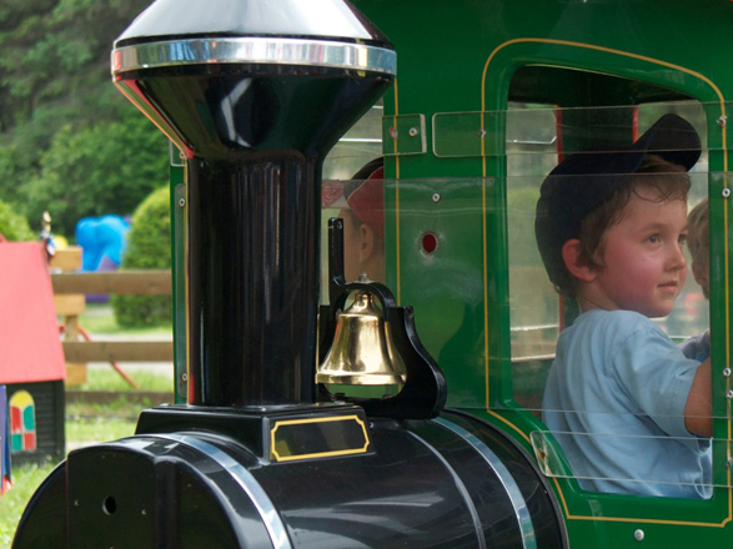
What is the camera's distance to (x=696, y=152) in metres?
3.13

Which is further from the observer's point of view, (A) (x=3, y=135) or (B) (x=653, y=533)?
(A) (x=3, y=135)

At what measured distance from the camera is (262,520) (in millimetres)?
2695

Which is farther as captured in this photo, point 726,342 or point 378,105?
point 378,105

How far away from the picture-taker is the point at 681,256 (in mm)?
3195

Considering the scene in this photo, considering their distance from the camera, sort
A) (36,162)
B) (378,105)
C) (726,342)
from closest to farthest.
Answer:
(726,342) → (378,105) → (36,162)

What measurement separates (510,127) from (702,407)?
2.33ft

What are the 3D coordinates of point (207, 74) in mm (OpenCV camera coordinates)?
(-281, -356, 2891)

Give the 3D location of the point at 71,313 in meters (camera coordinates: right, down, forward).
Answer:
(-2.62, 0.35, 14.56)

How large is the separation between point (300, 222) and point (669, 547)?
0.96 metres

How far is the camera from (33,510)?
2.98 meters

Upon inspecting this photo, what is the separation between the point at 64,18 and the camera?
35244 mm

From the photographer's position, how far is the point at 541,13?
10.7 feet

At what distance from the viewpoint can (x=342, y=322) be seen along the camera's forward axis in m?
3.25

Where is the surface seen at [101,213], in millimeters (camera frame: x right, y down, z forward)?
(-5844, -1337, 36114)

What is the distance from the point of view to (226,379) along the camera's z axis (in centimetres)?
301

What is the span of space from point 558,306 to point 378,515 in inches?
26.5

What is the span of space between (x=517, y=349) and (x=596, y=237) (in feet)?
0.98

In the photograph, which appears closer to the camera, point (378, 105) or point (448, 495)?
point (448, 495)

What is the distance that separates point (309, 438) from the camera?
2.92m

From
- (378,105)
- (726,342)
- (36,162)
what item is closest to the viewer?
(726,342)

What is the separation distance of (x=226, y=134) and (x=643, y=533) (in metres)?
1.13

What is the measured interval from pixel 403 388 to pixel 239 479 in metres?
0.65
